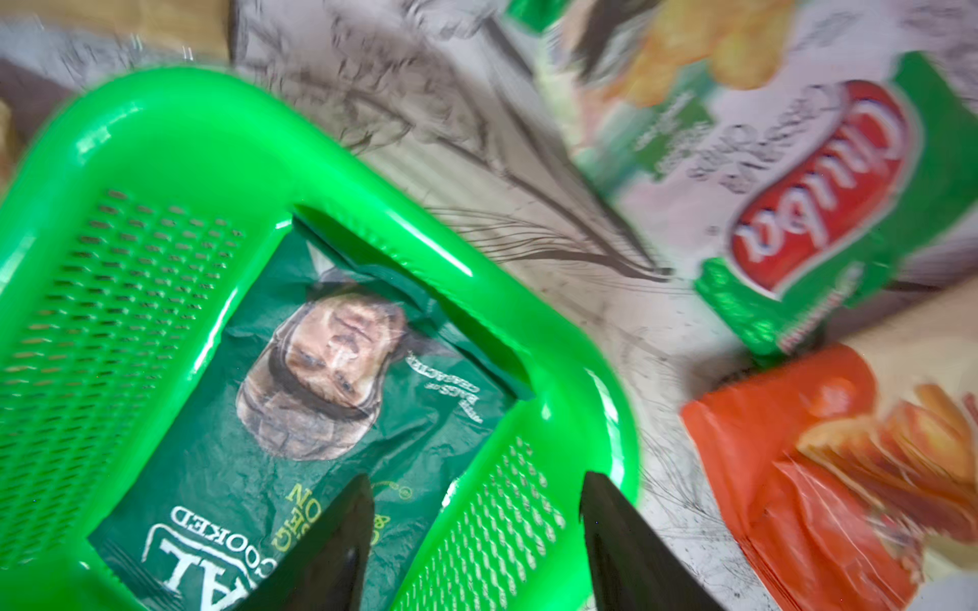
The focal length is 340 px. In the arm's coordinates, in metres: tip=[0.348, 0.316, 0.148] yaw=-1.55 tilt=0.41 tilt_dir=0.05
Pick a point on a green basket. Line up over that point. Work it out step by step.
Green basket: pixel (122, 253)
Spot straight below the gripper: (485, 384)
Error right in the image ≈ -0.167 m
Error up in the image ≈ 0.066 m
Image right, in the arm's axes = (cos(yaw), sin(yaw)) = (cos(-1.55), sin(-1.55)) = (0.021, -1.000)
Image up, in the arm's axes = (-sin(yaw), cos(yaw)) = (1.000, 0.021)
Move = error right × image right + error up × image up = -0.167 × (0.021, -1.000) + 0.066 × (1.000, 0.021) = (0.062, 0.168) m
Target = tip + move = (0.348, 0.316) + (0.062, 0.168) = (0.410, 0.484) m
Length of the move = √(0.062² + 0.168²) = 0.179 m
Lined up before the move (within 0.02 m)? 0.179 ≥ 0.02, so no
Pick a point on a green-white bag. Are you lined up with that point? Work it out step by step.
Green-white bag: pixel (793, 184)
Spot straight below the gripper: (485, 384)
Error right in the image ≈ 0.179 m
Error up in the image ≈ 0.108 m
Image right, in the arm's axes = (cos(yaw), sin(yaw)) = (cos(-1.55), sin(-1.55)) = (0.021, -1.000)
Image up, in the arm's axes = (-sin(yaw), cos(yaw)) = (1.000, 0.021)
Move = error right × image right + error up × image up = 0.179 × (0.021, -1.000) + 0.108 × (1.000, 0.021) = (0.112, -0.177) m
Target = tip + move = (0.348, 0.316) + (0.112, -0.177) = (0.460, 0.139) m
Length of the move = √(0.112² + (-0.177)²) = 0.209 m
Lined up (within 0.02 m)? 0.209 ≥ 0.02, so no
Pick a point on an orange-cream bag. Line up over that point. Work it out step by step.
Orange-cream bag: pixel (820, 476)
Spot straight below the gripper: (485, 384)
Error right in the image ≈ 0.217 m
Error up in the image ≈ -0.061 m
Image right, in the arm's axes = (cos(yaw), sin(yaw)) = (cos(-1.55), sin(-1.55)) = (0.021, -1.000)
Image up, in the arm's axes = (-sin(yaw), cos(yaw)) = (1.000, 0.021)
Move = error right × image right + error up × image up = 0.217 × (0.021, -1.000) + (-0.061) × (1.000, 0.021) = (-0.056, -0.218) m
Target = tip + move = (0.348, 0.316) + (-0.056, -0.218) = (0.292, 0.098) m
Length of the move = √((-0.056)² + (-0.218)²) = 0.225 m
Lined up before the move (within 0.02 m)? 0.225 ≥ 0.02, so no
